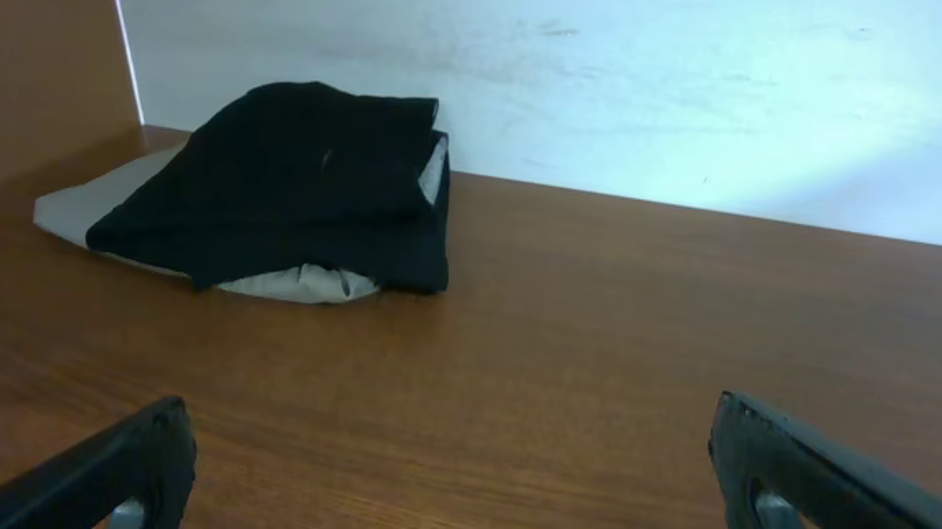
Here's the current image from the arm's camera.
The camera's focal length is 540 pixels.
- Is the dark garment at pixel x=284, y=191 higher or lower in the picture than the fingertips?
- The dark garment at pixel x=284, y=191 is higher in the picture.
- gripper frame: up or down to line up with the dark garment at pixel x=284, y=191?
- Move down.
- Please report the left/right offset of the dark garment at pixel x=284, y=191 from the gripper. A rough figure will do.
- My estimate is 15 centimeters left.
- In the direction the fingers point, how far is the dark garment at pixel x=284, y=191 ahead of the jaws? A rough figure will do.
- Around 35 centimeters to go.
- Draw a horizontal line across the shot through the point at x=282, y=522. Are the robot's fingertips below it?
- No.
